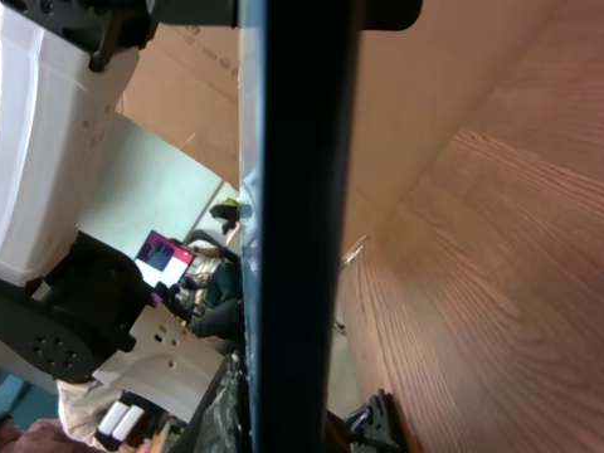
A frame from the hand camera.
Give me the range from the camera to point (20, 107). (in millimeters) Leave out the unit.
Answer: 203
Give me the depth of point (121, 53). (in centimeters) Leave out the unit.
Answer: 21.0
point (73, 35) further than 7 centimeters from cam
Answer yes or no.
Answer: yes
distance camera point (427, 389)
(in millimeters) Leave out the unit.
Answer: 522
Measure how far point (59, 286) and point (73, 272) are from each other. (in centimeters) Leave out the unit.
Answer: 1.6
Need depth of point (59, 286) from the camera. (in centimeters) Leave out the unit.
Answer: 28.2
